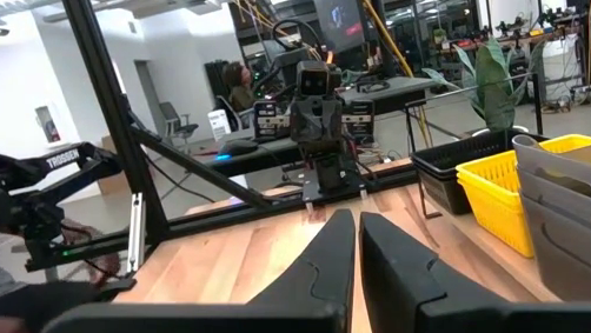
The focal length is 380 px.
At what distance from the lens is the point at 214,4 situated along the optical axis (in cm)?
448.8

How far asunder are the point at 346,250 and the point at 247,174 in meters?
1.10

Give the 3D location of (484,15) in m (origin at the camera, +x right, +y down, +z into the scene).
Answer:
(2.134, -1.701, 4.110)

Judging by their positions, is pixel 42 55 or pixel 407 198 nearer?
pixel 407 198

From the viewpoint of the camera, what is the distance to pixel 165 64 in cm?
459.6

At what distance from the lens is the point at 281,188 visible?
88.3 cm

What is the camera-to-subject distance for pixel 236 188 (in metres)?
0.78

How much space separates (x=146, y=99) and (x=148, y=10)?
3.333 feet

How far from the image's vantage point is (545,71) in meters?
3.47

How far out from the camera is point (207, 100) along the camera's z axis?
4620mm

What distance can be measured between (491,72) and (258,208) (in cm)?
49.5

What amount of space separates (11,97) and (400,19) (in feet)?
14.13

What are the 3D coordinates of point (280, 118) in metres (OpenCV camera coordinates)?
(-0.021, -0.074, 0.590)

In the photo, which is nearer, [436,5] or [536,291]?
[536,291]

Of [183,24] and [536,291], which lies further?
[183,24]

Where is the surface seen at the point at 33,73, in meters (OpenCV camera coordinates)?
(-2.767, -0.989, 4.221)

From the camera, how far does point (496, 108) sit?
61.4cm

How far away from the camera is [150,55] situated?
4576mm

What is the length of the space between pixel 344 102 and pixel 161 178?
1.653 ft

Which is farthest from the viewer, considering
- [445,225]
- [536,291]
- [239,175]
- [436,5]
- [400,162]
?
[436,5]

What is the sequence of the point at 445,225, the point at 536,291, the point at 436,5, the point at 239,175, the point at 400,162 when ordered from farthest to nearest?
the point at 436,5, the point at 239,175, the point at 400,162, the point at 445,225, the point at 536,291

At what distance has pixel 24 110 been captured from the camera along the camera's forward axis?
427.6 cm

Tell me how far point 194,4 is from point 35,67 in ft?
5.92
